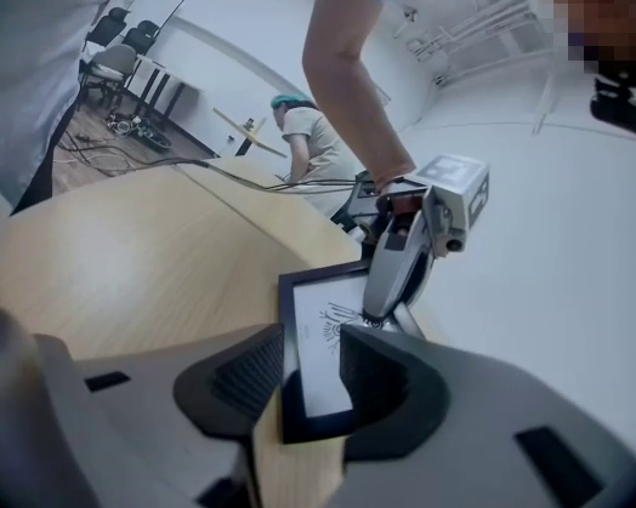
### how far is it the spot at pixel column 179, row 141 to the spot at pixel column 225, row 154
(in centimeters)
Around 61 centimeters

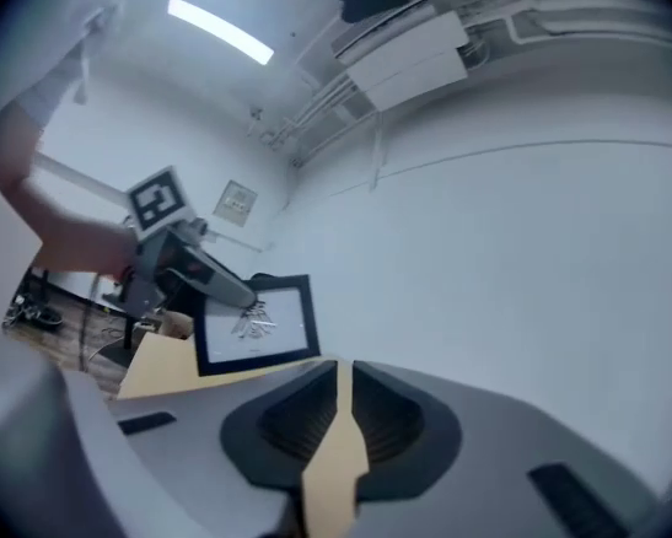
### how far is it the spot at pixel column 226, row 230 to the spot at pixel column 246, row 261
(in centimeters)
Around 48 centimeters

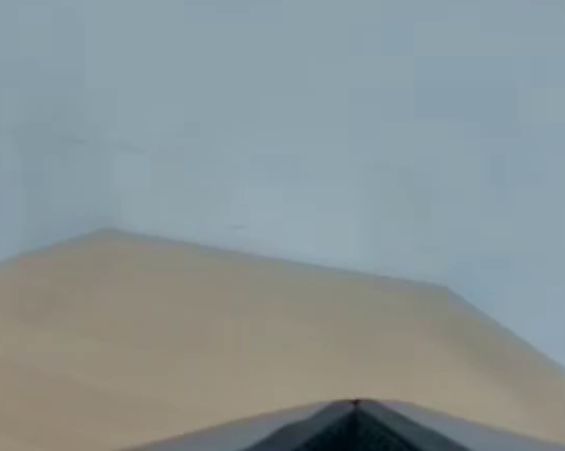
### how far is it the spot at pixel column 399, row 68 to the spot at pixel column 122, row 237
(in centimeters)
Around 88 centimeters

